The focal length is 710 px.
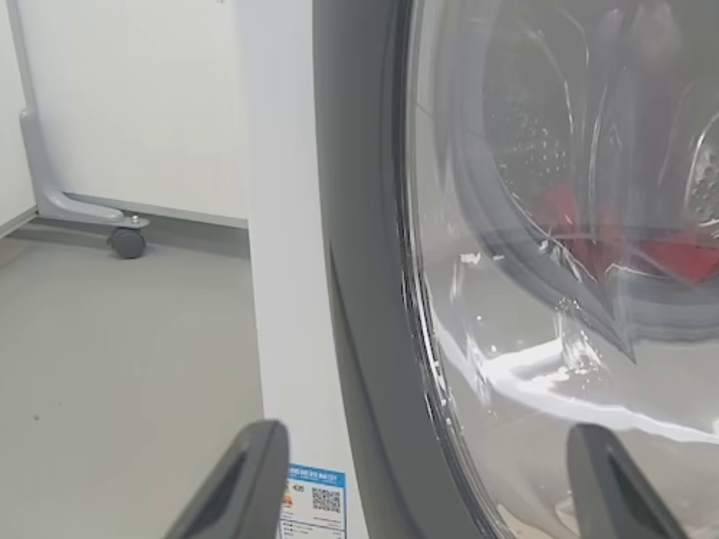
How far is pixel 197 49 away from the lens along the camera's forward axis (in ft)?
3.185

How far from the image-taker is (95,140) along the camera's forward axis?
1.084 metres

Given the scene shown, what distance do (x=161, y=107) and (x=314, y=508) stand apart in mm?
661

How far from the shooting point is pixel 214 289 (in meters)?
1.040

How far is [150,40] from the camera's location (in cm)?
98.5

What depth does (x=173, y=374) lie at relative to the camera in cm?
85.7

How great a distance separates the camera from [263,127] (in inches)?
16.96

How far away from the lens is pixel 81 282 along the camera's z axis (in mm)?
1056

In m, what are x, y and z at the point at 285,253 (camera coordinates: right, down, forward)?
(-0.046, -0.009, 0.467)

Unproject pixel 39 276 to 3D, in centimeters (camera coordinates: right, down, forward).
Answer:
(-45.7, 1.4, 107.3)

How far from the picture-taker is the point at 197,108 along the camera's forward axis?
3.323 ft

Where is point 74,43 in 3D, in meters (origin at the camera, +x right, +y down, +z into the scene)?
(-0.380, -0.302, 1.018)

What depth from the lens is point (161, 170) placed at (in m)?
1.078

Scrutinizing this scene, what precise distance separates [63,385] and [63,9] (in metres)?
0.505

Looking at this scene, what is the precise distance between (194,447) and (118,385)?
5.97 inches
